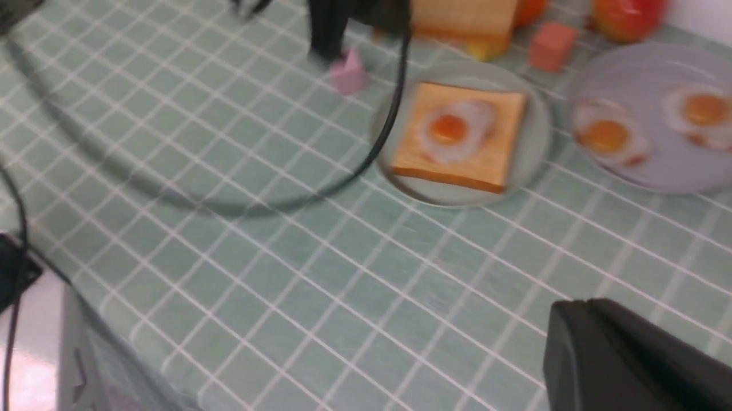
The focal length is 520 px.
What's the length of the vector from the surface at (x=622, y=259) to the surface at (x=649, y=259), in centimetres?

2.3 centimetres

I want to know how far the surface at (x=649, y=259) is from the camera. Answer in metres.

0.471 metres

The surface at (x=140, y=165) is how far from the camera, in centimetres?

60.0 centimetres

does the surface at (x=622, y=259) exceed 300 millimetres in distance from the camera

yes

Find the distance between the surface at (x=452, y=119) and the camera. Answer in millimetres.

539 millimetres

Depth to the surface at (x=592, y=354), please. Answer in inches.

3.6 inches

